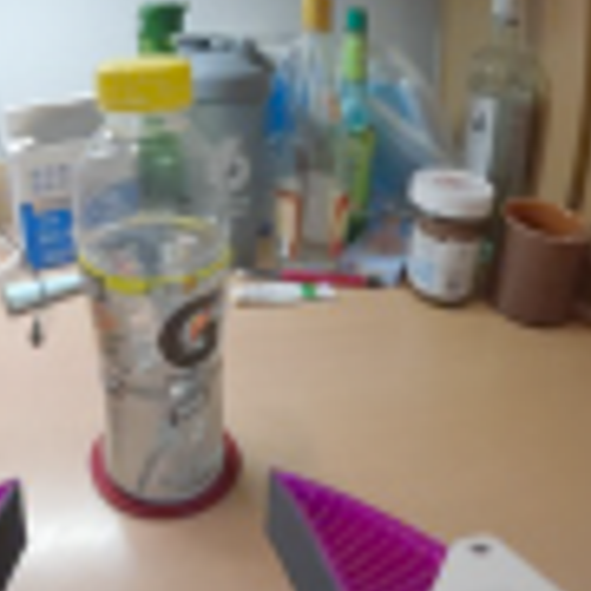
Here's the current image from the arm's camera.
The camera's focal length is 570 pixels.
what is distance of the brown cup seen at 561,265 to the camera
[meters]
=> Depth: 0.490 m.
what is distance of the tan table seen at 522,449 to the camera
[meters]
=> Depth: 0.384 m.
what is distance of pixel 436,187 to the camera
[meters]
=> Depth: 0.513 m.
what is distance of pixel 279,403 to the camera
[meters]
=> Depth: 0.410 m.
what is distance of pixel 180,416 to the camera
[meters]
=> Depth: 0.278 m.
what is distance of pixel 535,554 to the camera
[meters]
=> Depth: 0.303 m.
